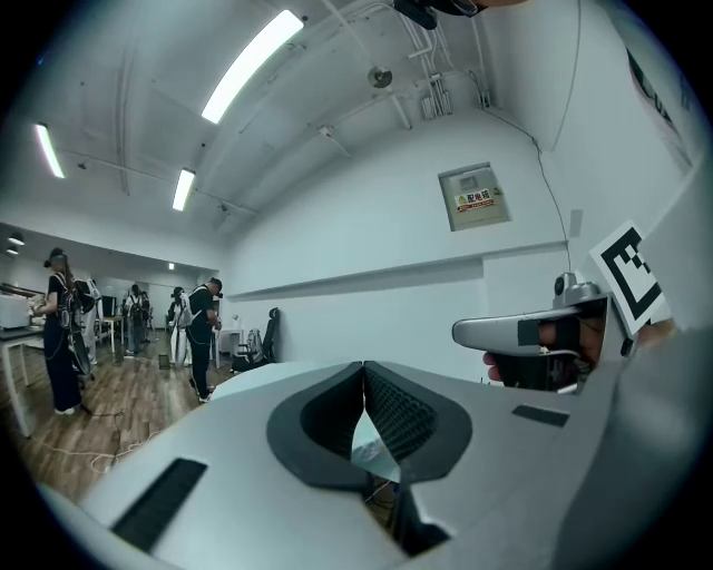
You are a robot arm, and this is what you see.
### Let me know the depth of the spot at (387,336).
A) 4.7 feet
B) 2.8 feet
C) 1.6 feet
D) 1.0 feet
A)

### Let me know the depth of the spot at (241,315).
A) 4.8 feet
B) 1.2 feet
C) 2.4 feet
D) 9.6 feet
D)

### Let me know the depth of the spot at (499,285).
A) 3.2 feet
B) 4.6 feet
A)

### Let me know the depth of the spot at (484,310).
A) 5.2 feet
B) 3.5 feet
B)

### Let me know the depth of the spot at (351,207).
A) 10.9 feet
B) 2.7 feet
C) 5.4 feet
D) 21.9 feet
C)

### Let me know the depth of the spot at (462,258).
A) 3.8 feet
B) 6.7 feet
A)

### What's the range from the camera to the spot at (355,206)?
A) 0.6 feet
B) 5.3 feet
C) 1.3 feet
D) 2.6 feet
B)

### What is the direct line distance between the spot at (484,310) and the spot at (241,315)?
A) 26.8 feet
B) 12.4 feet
B)

